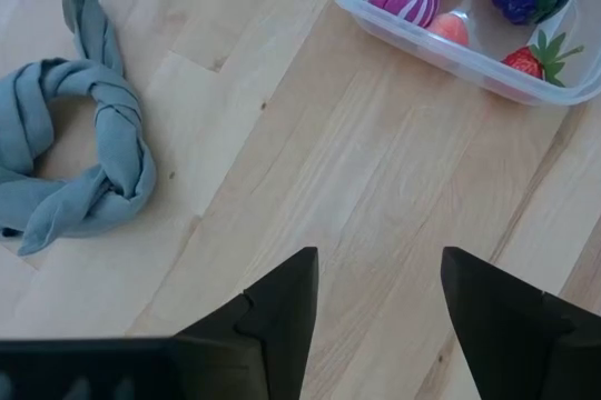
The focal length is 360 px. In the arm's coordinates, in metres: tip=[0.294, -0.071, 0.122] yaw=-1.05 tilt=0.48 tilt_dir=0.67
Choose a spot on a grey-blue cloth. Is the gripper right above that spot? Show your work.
Grey-blue cloth: at (43, 210)
Spot straight below the gripper: (381, 256)
Gap right in the image ≈ -0.203 m
Gap up in the image ≈ 0.029 m
Image right, in the arm's axes = (cos(yaw), sin(yaw)) = (cos(-1.05), sin(-1.05)) = (0.498, -0.867)
Image up, in the arm's axes = (-sin(yaw), cos(yaw)) = (0.867, 0.498)
Move = gap right × image right + gap up × image up = -0.203 × (0.498, -0.867) + 0.029 × (0.867, 0.498) = (-0.076, 0.190) m
New position = tip + move = (0.294, -0.071) + (-0.076, 0.190) = (0.218, 0.119) m
Length of the move = √((-0.076)² + 0.190²) = 0.205 m
Lined up (within 0.02 m)? 0.205 ≥ 0.02, so no
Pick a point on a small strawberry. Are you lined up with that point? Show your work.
Small strawberry: at (537, 60)
Spot straight below the gripper: (381, 256)
Gap right in the image ≈ 0.094 m
Gap up in the image ≈ 0.116 m
Image right, in the arm's axes = (cos(yaw), sin(yaw)) = (cos(-1.05), sin(-1.05)) = (0.498, -0.867)
Image up, in the arm's axes = (-sin(yaw), cos(yaw)) = (0.867, 0.498)
Move = gap right × image right + gap up × image up = 0.094 × (0.498, -0.867) + 0.116 × (0.867, 0.498) = (0.147, -0.024) m
New position = tip + move = (0.294, -0.071) + (0.147, -0.024) = (0.441, -0.095) m
Length of the move = √(0.147² + (-0.024)²) = 0.149 m
Lined up (within 0.02 m)? 0.149 ≥ 0.02, so no
